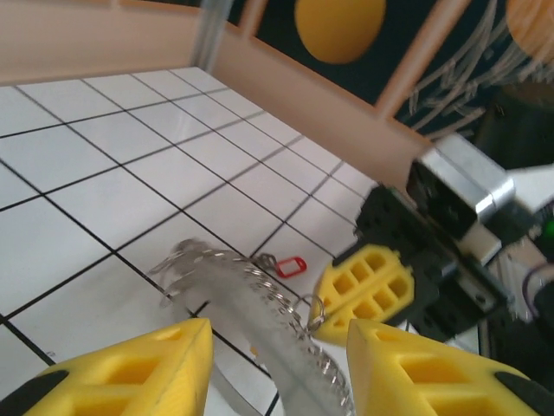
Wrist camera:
Operator: If a detector's box slid from the tile seen at [45, 247] onto the red tag seen at [283, 270] by mistake, did it slide right or left?
Robot: right
Operator: Suppose the tile seen at [45, 247] stays put and the red tag seen at [283, 270] gets nudged away from it. Seen from the camera, does the red tag seen at [283, 270] slide right or left?
Robot: right
